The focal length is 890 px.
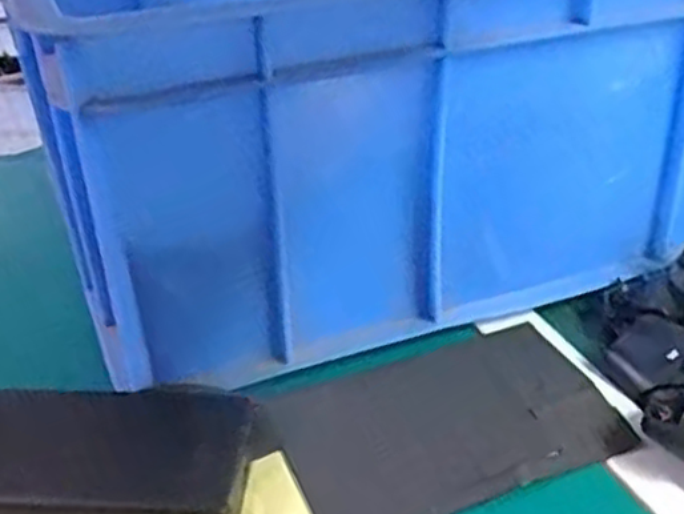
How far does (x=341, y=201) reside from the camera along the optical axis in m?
0.45

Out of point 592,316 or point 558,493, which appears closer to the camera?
point 558,493

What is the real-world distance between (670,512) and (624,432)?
0.164ft

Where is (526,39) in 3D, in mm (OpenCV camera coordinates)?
(88, -104, 427)

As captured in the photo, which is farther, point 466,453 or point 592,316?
point 592,316

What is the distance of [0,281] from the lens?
772mm

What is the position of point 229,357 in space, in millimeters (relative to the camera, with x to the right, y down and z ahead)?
(-62, 55, 490)

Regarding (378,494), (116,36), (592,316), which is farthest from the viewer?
(592,316)

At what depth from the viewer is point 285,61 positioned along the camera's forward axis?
383 millimetres

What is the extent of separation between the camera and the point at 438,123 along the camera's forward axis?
0.44 metres

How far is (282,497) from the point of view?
1.326ft

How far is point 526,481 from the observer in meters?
0.40

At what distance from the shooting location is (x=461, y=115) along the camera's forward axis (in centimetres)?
43.9

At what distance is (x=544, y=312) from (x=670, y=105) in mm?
135

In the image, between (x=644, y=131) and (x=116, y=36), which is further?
(x=644, y=131)

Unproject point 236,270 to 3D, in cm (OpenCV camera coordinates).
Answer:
(-5.4, 0.7, 46.1)

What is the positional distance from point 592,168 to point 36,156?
451 millimetres

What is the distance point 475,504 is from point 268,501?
9.4 cm

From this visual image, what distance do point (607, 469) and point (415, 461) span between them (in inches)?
3.48

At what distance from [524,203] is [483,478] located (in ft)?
0.54

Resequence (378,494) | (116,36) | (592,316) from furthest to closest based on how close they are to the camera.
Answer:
(592,316)
(378,494)
(116,36)

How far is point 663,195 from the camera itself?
0.53 m

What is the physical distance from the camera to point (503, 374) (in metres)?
0.46
